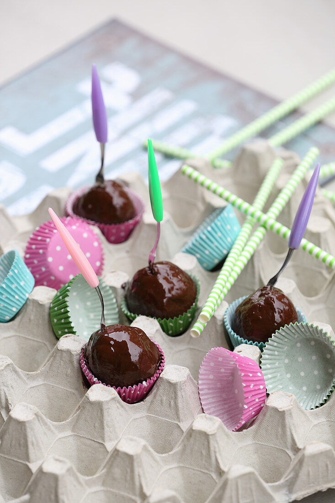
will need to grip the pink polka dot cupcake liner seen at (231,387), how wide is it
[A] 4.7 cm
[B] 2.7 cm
[A] 4.7 cm
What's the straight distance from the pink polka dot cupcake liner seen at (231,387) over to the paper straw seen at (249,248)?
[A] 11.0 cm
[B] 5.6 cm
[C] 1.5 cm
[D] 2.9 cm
[A] 11.0 cm
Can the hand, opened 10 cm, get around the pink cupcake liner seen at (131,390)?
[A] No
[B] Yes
[B] Yes
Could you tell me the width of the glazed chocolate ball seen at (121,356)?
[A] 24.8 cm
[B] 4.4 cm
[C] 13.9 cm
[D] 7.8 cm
[B] 4.4 cm
